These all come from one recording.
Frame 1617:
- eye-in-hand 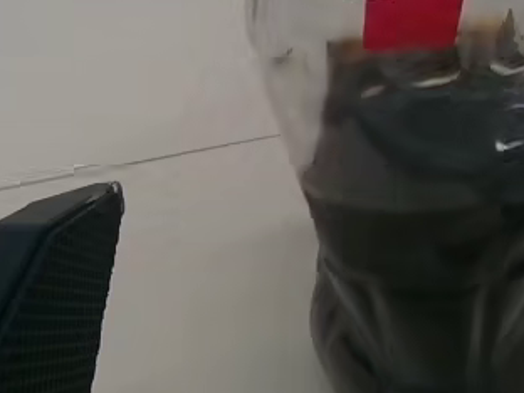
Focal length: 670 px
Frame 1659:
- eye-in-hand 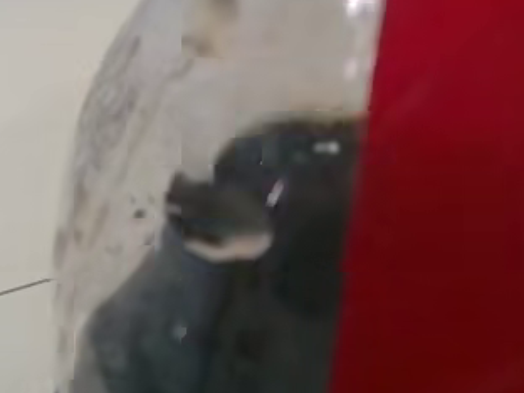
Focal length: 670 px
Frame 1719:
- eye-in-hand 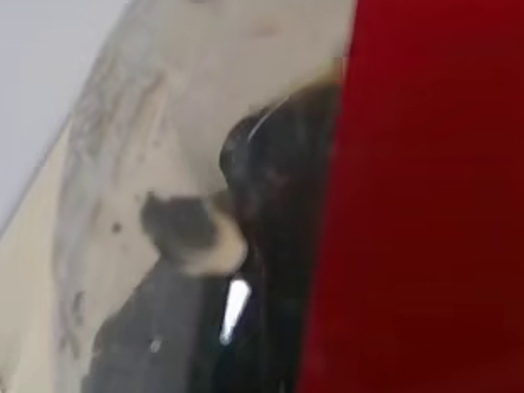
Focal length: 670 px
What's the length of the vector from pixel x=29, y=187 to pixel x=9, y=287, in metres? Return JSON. {"value_m": 0.097}
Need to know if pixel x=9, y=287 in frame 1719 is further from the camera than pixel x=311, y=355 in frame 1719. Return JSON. {"value": true}
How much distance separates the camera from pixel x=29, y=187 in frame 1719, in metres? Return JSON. {"value_m": 0.539}
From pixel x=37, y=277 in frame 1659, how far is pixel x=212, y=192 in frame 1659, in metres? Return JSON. {"value_m": 0.062}
